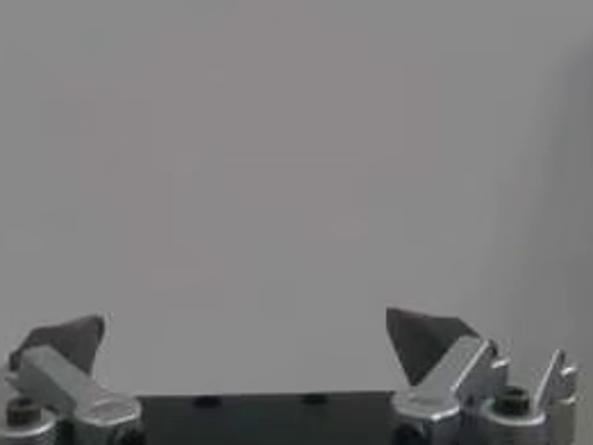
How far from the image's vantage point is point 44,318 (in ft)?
1.884

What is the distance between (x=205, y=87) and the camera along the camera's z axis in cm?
59.5

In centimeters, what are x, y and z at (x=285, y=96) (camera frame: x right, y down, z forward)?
(-1.0, -10.3, 60.7)

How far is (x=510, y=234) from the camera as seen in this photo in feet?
2.116

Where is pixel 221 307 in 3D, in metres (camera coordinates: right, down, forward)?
(-0.061, 0.067, 0.600)

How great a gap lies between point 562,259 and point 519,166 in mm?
86

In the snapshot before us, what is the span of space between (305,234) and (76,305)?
0.190m

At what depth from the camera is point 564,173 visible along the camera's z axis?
2.146ft

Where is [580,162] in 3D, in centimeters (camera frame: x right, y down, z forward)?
(24.0, -5.2, 65.7)

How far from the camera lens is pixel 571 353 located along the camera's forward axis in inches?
25.78

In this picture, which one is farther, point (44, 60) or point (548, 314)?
point (548, 314)

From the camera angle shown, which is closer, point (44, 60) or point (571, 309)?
point (44, 60)

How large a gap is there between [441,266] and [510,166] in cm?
10.3

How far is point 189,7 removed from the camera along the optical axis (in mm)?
591

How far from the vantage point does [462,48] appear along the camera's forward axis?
25.09 inches

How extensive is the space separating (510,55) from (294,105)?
0.192 metres

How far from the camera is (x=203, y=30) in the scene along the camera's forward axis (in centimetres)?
59.4

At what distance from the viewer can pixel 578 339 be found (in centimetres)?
65.6

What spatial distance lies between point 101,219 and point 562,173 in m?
0.387

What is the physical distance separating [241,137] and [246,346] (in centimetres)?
16.7
